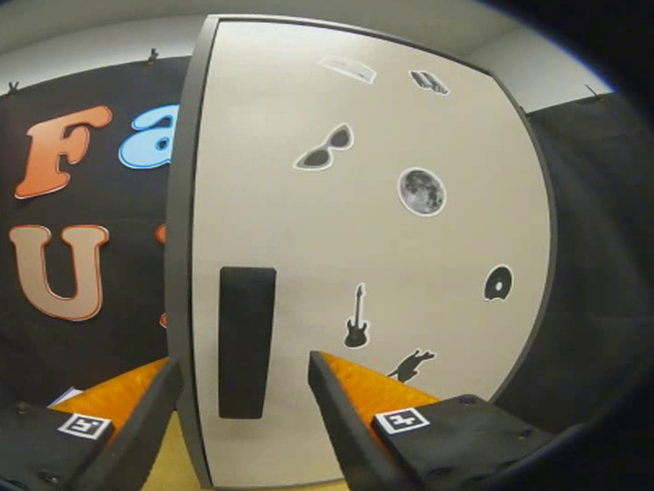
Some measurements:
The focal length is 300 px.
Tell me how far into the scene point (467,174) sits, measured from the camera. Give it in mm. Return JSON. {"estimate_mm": 257}
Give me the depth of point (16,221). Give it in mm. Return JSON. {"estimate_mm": 464}
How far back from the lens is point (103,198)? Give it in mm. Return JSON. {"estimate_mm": 541}
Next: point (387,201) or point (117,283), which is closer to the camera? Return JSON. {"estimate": "point (387,201)"}
